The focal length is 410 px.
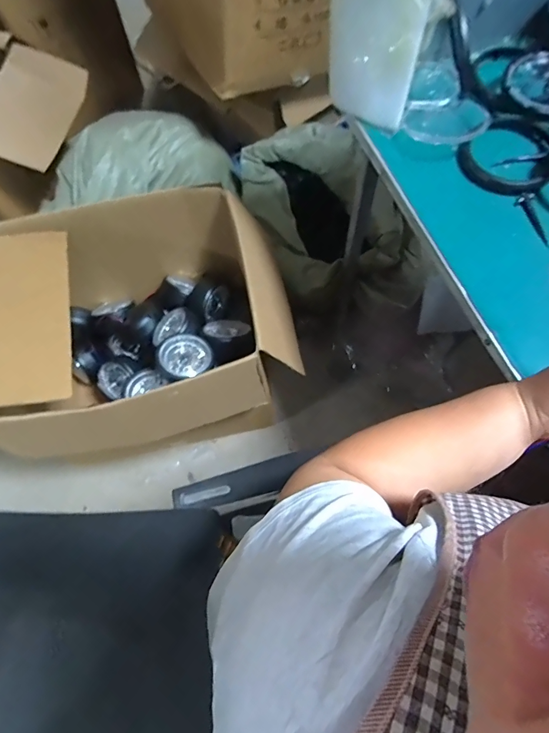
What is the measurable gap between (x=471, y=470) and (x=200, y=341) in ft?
2.317

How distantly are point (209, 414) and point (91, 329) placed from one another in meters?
0.514

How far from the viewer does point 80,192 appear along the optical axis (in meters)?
1.216

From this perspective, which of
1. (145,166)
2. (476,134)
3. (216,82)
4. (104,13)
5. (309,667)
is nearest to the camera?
(309,667)

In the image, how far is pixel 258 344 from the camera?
807mm

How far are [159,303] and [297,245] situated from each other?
1.406 feet

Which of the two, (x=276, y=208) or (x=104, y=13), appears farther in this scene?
(x=104, y=13)

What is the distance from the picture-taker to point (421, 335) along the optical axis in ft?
4.079

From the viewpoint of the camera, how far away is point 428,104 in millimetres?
609

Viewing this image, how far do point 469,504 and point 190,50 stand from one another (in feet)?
4.042

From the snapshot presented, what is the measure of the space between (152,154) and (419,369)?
3.282 ft

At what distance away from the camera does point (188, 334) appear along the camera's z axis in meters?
0.972

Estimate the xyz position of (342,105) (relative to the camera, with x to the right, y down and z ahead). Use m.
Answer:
(0.107, -0.412, 0.660)

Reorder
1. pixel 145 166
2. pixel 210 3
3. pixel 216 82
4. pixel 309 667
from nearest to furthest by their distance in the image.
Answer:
pixel 309 667 < pixel 210 3 < pixel 216 82 < pixel 145 166

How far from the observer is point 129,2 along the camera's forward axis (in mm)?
1548

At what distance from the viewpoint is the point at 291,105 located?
1.168m

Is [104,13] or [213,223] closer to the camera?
[213,223]

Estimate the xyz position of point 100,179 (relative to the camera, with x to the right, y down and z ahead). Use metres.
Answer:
(-0.493, -0.531, 1.191)

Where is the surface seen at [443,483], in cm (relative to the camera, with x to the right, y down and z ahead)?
(15.8, 10.9, 37.9)

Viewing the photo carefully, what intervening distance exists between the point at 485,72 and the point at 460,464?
2.033 feet

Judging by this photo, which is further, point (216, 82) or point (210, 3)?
point (216, 82)

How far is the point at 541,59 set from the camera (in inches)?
23.24

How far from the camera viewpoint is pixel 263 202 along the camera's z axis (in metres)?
1.209
